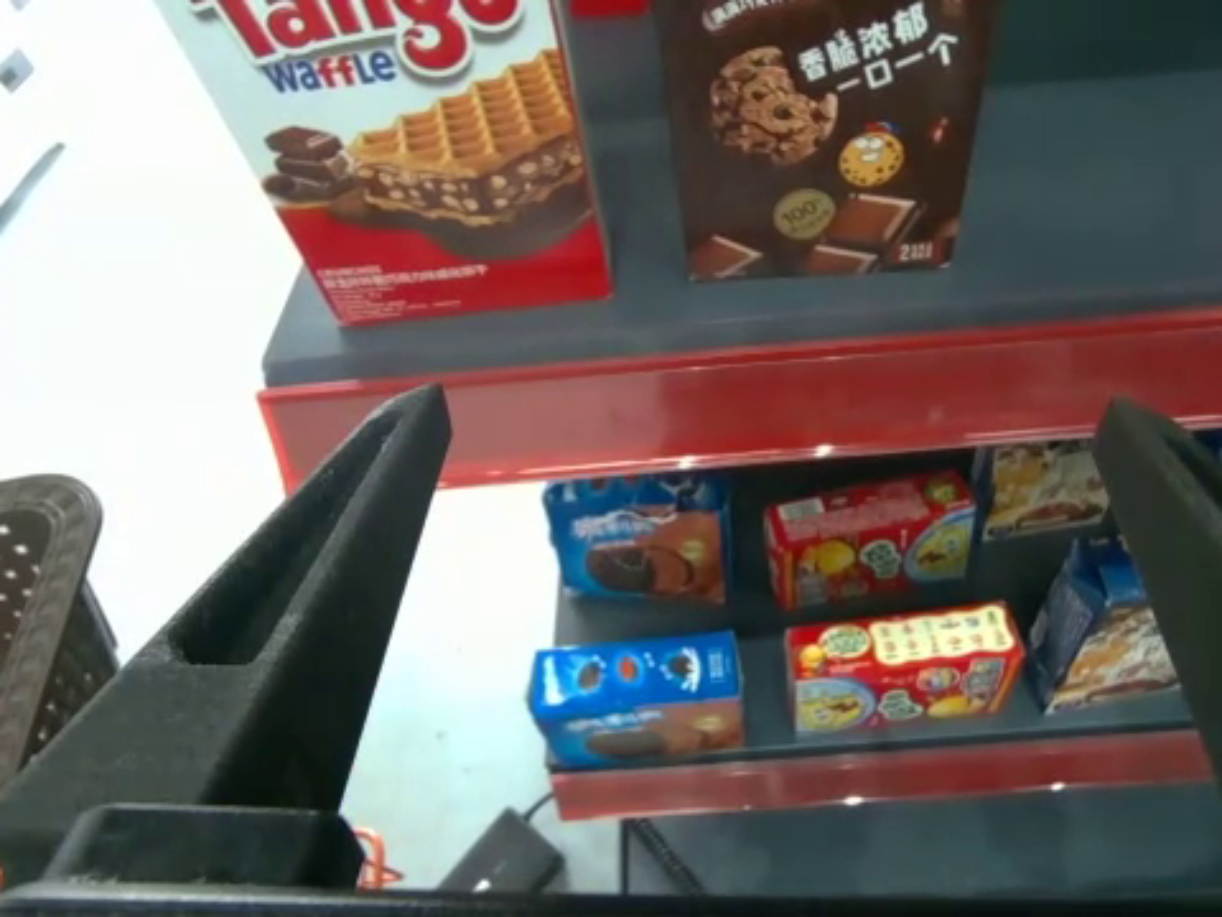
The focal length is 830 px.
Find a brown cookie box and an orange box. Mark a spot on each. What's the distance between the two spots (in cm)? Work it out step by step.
Brown cookie box: at (759, 149), depth ≈ 24.1 cm
Orange box: at (866, 538), depth ≈ 62.0 cm
Offset across the image ≈ 17.9 cm
Depth offset = 62.0 - 24.1 = 37.9 cm
Total distance = √(offset across the image² + depth offset²) = √(17.9² + 37.9²) = 41.9 cm
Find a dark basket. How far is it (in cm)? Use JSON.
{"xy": [1, 717], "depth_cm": 28.6}
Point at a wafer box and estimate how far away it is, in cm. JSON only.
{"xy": [395, 105], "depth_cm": 22.2}
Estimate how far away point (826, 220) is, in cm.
26.5
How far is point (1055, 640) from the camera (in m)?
0.564
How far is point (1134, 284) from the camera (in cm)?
27.6
